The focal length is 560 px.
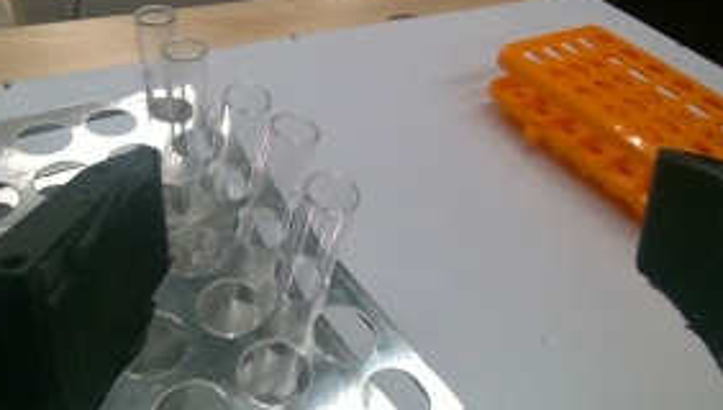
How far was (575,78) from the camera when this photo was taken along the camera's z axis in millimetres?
365

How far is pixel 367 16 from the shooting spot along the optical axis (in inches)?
20.60

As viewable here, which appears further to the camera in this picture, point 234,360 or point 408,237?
point 408,237

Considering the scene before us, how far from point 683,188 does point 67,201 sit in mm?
90

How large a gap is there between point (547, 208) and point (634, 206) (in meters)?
0.053

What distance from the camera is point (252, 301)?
0.536 ft

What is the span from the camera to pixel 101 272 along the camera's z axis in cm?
7.1

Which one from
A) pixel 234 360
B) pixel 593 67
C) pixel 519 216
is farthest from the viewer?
pixel 593 67

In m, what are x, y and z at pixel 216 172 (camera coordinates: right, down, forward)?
(-0.052, -0.012, 0.197)

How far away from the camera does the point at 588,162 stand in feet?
1.154

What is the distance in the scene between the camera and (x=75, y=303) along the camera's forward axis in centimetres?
6.5

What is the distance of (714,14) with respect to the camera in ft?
3.536

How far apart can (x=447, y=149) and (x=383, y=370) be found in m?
0.226

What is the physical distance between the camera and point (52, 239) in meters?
0.064

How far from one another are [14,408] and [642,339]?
0.932 ft

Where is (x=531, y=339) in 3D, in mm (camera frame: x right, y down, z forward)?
(80, 63, 268)

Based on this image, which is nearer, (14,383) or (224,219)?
(14,383)

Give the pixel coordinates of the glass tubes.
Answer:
(257, 198)
